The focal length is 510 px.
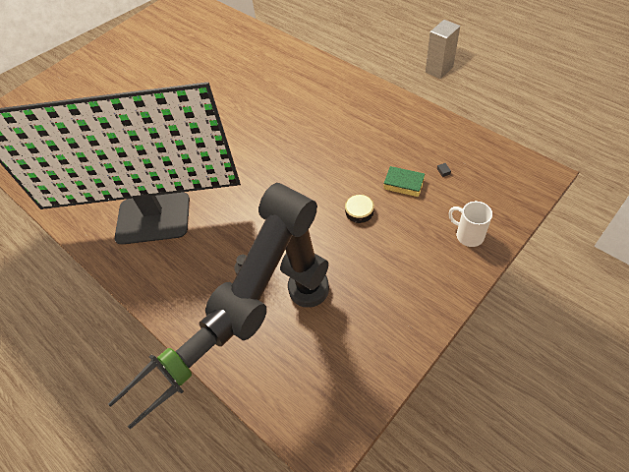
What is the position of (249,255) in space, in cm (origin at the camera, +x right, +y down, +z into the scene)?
(-13.2, 3.9, 102.3)

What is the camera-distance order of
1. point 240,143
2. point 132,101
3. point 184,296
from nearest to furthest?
point 132,101
point 184,296
point 240,143

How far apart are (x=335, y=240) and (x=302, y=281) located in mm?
254

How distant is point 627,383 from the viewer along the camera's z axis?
201.0 centimetres

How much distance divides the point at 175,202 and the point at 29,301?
4.416ft

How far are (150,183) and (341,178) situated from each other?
1.866ft

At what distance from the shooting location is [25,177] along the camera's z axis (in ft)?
4.46

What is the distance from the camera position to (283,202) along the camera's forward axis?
102.1 centimetres

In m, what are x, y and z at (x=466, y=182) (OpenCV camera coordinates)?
(0.460, -0.162, 1.542)

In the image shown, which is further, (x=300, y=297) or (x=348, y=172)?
(x=348, y=172)

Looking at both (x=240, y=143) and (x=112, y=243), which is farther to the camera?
(x=240, y=143)

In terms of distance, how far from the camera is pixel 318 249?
4.759 feet

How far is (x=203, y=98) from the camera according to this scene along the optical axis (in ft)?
3.93

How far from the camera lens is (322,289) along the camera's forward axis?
1.34m

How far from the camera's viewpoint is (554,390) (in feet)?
6.61

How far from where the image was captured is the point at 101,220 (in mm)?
1575

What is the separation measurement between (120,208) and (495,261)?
1125 mm
